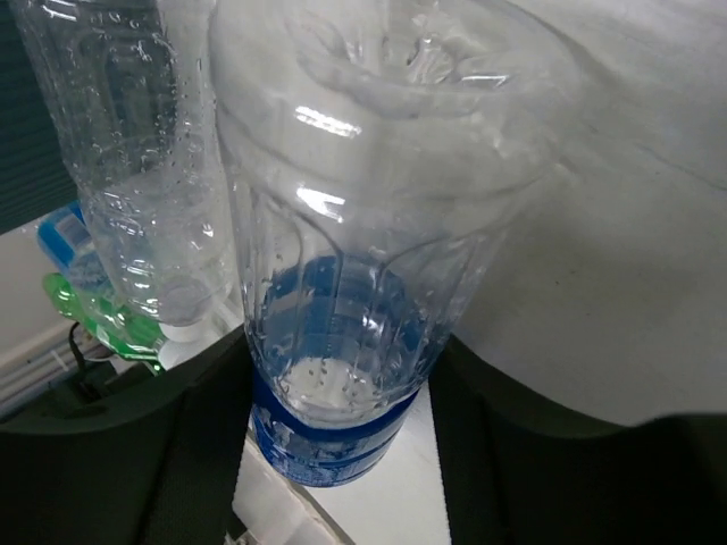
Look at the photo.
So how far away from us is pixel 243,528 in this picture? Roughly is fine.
about 830 mm
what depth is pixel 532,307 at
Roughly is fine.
about 127 mm
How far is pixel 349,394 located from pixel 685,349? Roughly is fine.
about 84 mm
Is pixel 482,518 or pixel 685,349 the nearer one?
pixel 482,518
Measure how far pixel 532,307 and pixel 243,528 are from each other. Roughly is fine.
about 884 mm
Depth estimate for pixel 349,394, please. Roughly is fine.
about 123 mm
